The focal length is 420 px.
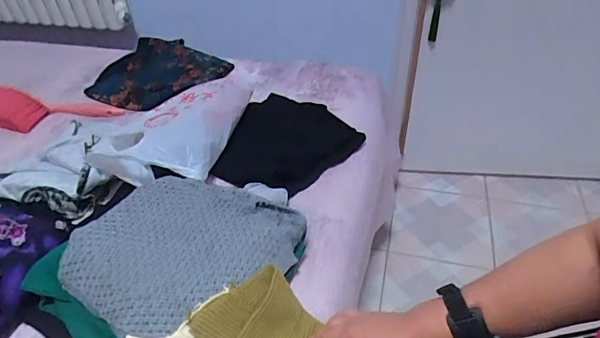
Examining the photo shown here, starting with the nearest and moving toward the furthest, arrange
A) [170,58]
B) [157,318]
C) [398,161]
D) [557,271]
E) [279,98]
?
[557,271] < [157,318] < [279,98] < [170,58] < [398,161]

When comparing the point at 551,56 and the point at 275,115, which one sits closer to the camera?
the point at 275,115

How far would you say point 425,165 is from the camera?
1463mm

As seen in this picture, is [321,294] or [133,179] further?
[133,179]

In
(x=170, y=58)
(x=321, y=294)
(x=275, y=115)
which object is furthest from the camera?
(x=170, y=58)

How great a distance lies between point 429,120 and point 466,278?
0.52 m

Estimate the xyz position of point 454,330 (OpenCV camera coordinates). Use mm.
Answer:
(162, 169, 440)

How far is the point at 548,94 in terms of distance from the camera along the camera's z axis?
1556 mm

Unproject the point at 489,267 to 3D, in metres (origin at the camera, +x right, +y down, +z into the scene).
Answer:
(0.535, 0.278, 1.186)

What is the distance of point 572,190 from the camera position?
4.423 feet

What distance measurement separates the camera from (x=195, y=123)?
82.2 centimetres

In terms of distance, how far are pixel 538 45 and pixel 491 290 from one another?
131.3cm

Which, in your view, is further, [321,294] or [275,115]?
[275,115]

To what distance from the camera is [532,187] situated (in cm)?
139.6

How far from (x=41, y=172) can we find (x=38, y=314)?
0.34 m

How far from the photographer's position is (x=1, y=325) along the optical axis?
572mm

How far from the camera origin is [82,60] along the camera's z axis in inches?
50.71

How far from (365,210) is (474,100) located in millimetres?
866

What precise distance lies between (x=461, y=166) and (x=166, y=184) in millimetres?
1167

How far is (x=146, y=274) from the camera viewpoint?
0.54m

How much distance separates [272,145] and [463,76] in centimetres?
83.7

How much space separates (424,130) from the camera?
1.39 meters

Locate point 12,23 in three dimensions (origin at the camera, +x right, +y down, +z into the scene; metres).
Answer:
(-1.191, -0.604, 1.743)
